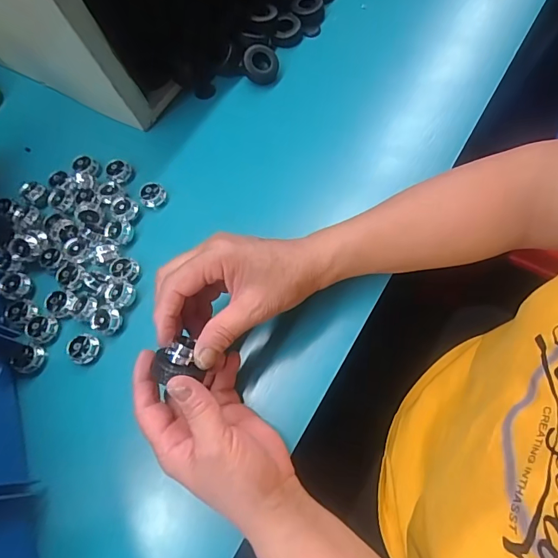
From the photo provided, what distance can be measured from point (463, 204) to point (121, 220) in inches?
12.28

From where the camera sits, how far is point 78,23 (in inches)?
15.16

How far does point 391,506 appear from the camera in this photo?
433 millimetres

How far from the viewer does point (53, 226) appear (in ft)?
1.46

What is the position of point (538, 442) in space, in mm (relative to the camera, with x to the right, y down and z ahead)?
(141, 89, 217)

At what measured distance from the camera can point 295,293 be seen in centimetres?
32.1

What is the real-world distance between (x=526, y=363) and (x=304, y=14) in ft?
1.49

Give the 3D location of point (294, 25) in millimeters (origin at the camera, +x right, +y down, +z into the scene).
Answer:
(21, -292, 501)

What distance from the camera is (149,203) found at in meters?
0.45

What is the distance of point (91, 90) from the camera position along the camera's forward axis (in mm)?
491

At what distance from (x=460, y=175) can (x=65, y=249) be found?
0.36 m

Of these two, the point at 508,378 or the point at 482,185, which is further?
the point at 482,185

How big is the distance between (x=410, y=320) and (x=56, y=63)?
0.50 metres

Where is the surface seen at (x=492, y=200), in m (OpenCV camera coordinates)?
(0.167, -0.061, 0.316)

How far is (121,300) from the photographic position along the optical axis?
15.91 inches

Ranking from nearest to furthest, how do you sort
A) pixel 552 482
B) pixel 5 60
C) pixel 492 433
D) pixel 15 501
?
pixel 552 482 → pixel 492 433 → pixel 15 501 → pixel 5 60

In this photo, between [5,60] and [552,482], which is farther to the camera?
[5,60]

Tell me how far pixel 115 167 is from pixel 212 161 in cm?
16.3

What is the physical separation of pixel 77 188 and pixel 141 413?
0.829 ft

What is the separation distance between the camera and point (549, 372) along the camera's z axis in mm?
231

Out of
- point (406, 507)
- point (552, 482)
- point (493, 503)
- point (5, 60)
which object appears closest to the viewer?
point (552, 482)

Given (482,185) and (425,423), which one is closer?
(482,185)

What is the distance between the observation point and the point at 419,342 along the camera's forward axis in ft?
1.86
